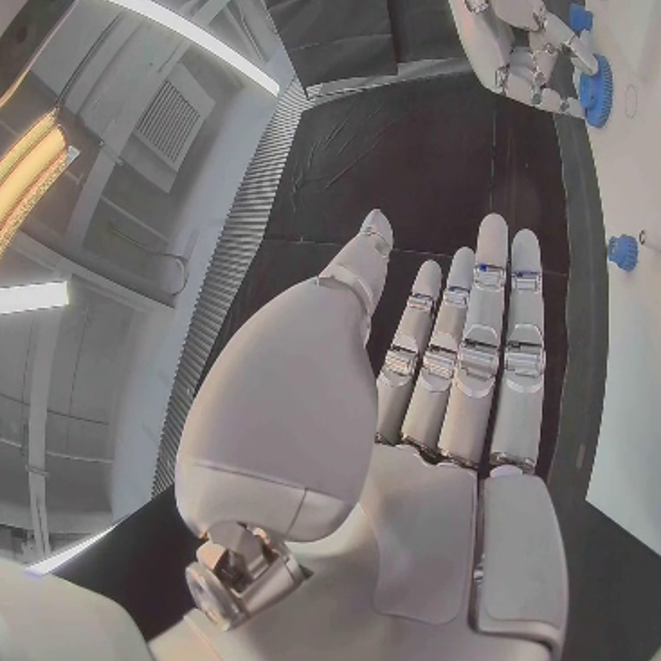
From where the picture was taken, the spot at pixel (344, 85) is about 113 centimeters away.
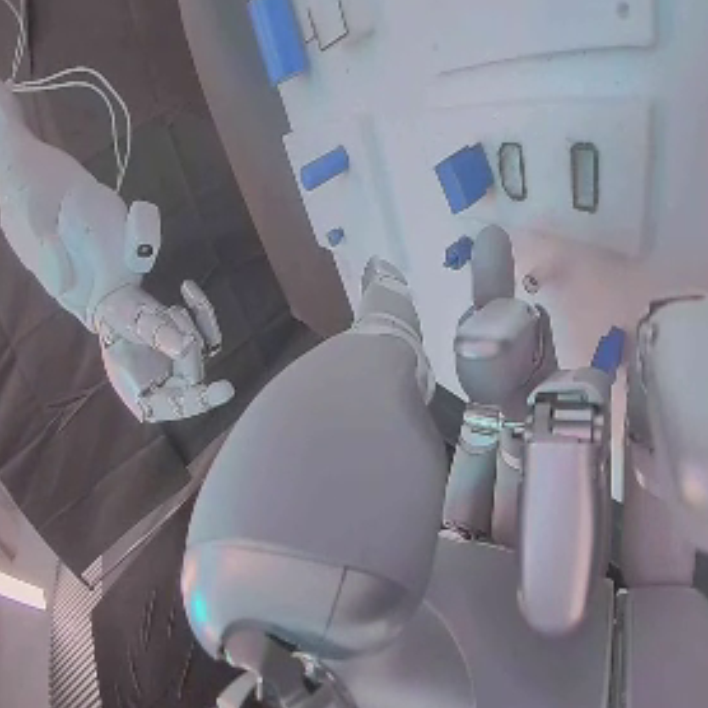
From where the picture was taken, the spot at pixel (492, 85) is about 13 centimeters away.
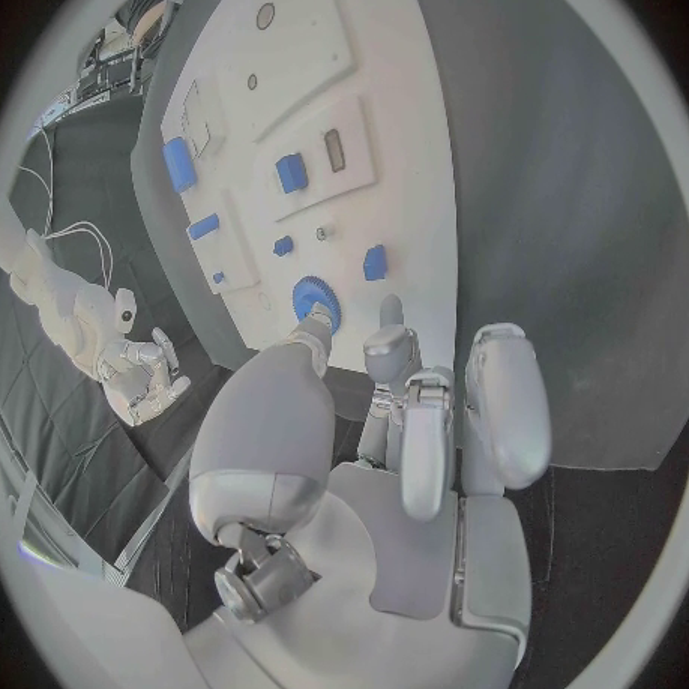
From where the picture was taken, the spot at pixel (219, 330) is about 46 centimeters away.
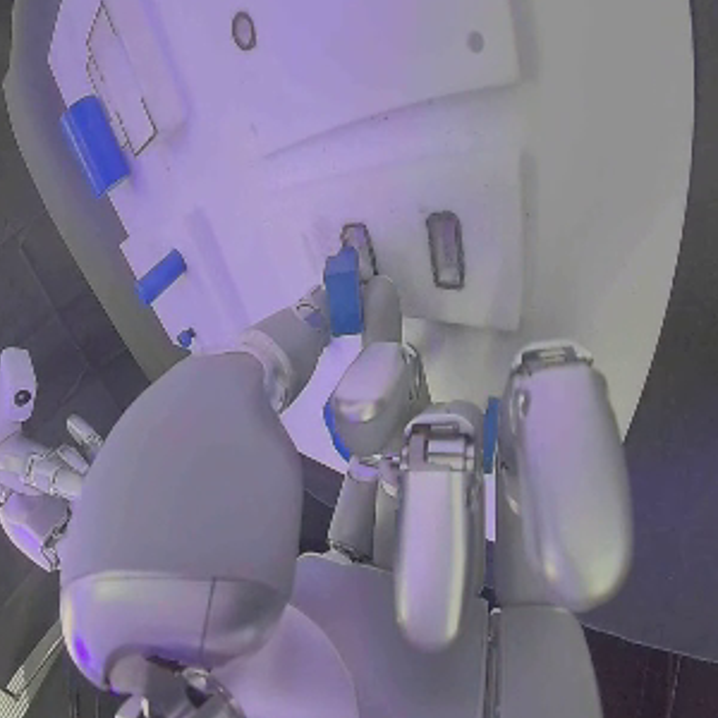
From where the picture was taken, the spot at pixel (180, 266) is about 20 centimeters away.
